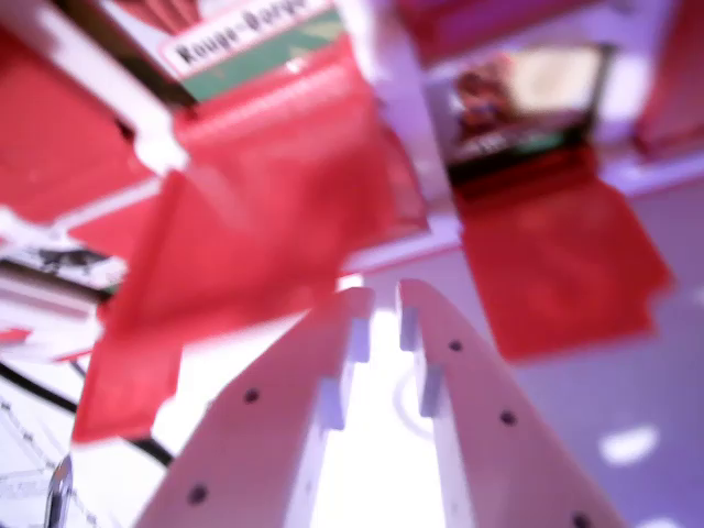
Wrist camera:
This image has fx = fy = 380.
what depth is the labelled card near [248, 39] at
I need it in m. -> 0.047
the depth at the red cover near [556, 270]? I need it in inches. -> 2.5
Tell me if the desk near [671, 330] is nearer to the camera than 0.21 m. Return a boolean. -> True
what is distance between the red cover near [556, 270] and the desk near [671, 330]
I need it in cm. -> 6.2
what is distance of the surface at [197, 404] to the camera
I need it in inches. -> 5.3
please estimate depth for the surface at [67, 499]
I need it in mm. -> 169
